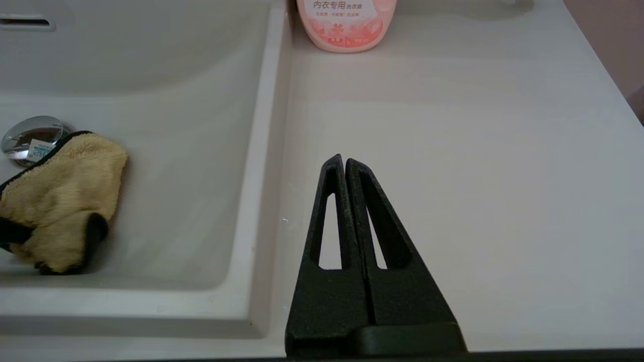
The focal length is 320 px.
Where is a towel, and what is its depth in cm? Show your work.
Pixel: (59, 197)
Opposite edges: (21, 259), (102, 136)
Size in pixels = sqrt((102 - 21)**2 + (259 - 136)**2) = 147 px
Actual size ~ 13.8 cm
Depth = focal length * actual size / size in pixels = 320 * 13.8 / 147 = 30.0 cm
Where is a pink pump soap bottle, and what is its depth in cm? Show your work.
Pixel: (345, 24)
Opposite edges: (304, 26), (388, 26)
Size in pixels = 388 - 304 = 84 px
Actual size ~ 9.4 cm
Depth = focal length * actual size / size in pixels = 320 * 9.4 / 84 = 35.8 cm
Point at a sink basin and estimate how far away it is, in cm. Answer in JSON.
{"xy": [157, 72], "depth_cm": 40.7}
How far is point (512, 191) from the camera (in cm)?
29.2
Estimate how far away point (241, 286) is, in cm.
20.2
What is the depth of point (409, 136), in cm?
32.3
